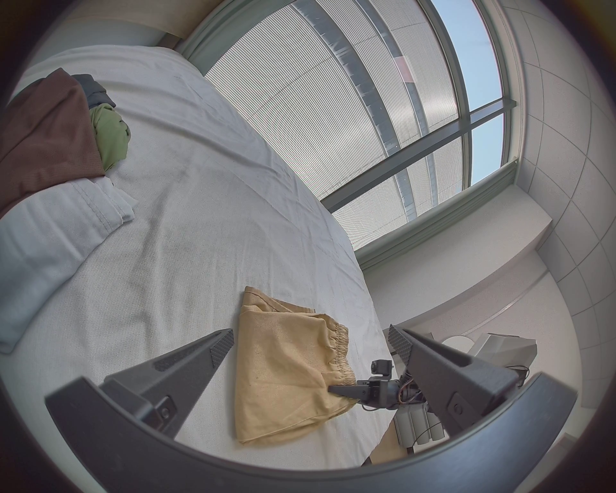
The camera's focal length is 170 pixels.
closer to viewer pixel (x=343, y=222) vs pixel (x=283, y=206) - Pixel (x=283, y=206).
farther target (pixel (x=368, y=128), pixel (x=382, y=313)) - Pixel (x=382, y=313).
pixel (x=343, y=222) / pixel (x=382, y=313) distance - 116.8 cm.
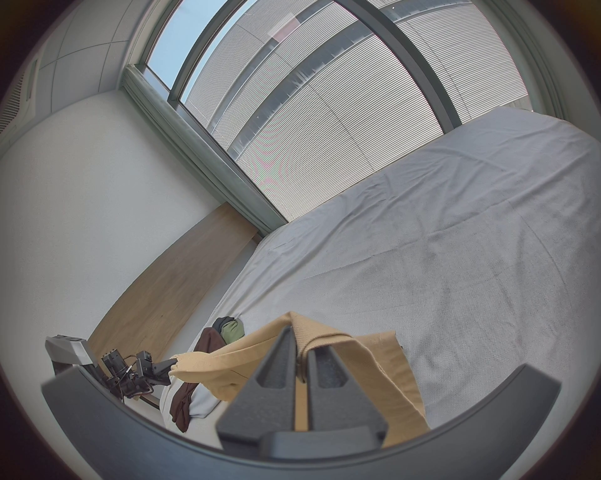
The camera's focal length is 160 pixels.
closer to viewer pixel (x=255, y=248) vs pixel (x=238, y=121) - Pixel (x=238, y=121).
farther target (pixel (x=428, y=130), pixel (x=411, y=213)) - Pixel (x=428, y=130).
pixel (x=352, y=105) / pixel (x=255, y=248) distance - 127.2 cm.
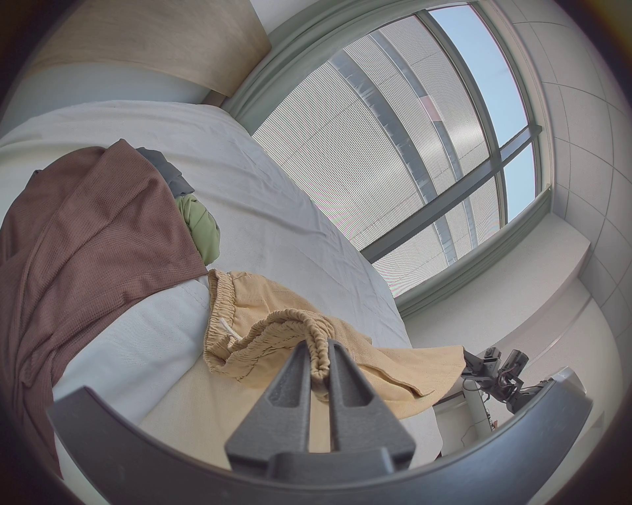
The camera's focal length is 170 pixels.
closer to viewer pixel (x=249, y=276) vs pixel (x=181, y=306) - Pixel (x=181, y=306).
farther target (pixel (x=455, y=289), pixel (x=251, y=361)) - Pixel (x=455, y=289).
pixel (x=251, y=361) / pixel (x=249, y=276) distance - 15.1 cm.
